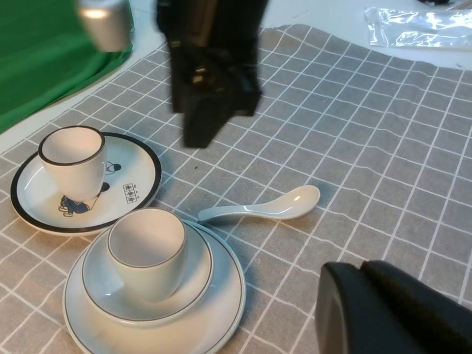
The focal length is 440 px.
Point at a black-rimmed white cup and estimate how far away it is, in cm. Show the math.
Location: (71, 151)
Edges: (72, 126), (72, 200)
Span in the image = 200 - 126 = 74 px
Real span: about 9.2 cm
Distance from the camera = focal length * real span / span in the image = 440 * 9.2 / 74 = 54.7 cm
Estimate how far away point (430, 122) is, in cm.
66.4
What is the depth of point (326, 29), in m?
0.891
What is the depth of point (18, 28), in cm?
66.3
